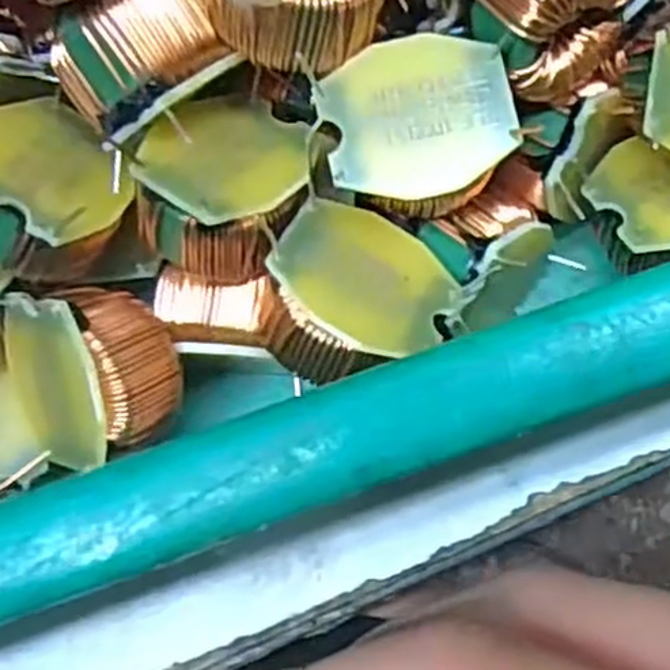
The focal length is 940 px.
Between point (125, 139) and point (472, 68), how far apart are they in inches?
2.20

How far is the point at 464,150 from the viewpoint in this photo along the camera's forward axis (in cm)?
14.8

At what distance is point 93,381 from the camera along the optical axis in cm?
15.7

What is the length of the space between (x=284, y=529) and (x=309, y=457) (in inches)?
3.15

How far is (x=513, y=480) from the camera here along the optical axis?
18.8 cm

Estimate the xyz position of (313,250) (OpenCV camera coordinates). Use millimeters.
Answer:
(-3, -14, 153)

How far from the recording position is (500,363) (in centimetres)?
11.3

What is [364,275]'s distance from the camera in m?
0.15

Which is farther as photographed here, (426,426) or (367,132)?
(367,132)

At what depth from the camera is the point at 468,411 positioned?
113mm

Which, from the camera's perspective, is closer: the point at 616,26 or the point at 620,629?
the point at 620,629

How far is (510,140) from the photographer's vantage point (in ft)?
0.48

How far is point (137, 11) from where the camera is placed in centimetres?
14.7

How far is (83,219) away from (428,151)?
0.06 meters

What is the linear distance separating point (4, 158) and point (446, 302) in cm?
7.5

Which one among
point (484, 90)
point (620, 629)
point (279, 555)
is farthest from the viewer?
point (279, 555)

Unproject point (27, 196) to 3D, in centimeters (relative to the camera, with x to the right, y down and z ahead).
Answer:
(-4.7, -2.2, 15.2)

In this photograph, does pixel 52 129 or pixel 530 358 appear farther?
pixel 52 129

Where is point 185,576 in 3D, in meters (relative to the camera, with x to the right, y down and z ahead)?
(-0.029, 0.047, 0.191)

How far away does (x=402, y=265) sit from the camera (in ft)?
0.52

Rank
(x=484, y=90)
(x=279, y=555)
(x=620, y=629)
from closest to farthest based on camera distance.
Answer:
(x=620, y=629) < (x=484, y=90) < (x=279, y=555)

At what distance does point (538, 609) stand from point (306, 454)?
0.108 feet

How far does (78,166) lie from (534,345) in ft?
0.29
